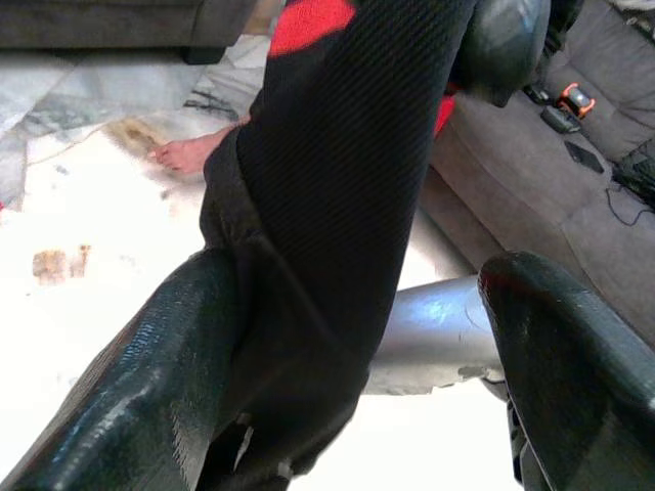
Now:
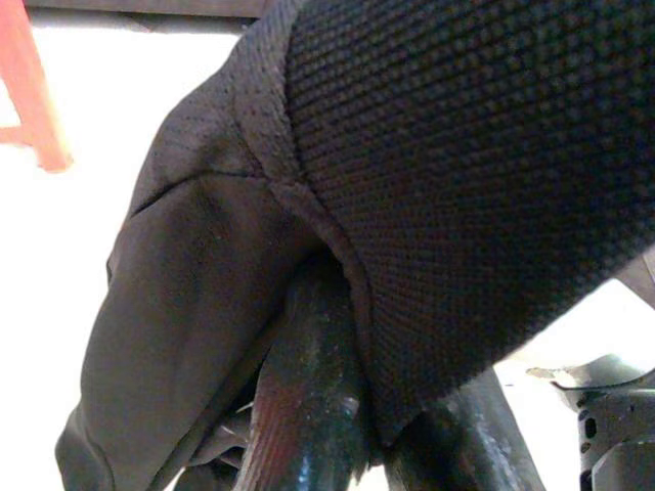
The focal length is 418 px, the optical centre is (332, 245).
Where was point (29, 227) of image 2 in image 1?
out of view
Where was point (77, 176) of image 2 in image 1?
[21, 215]
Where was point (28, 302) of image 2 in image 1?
out of view
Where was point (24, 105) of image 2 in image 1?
out of view
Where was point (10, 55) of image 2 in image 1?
out of view
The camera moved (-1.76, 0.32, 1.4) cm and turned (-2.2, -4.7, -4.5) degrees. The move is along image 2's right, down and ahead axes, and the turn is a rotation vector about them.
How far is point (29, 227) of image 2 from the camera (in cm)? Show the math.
Match in image 1: out of view, so can't triangulate
Estimated depth ~ 78.7 cm
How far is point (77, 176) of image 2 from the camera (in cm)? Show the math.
Match in image 1: (21, 215)
Lens distortion: small
With the camera's turn undone = (21, 215) rotated by (2.2, 4.7, 4.5) degrees = (74, 179)
Disparity in x = 74 - 77 = -3 px, too small to triangulate
Estimated depth ~ 87.2 cm
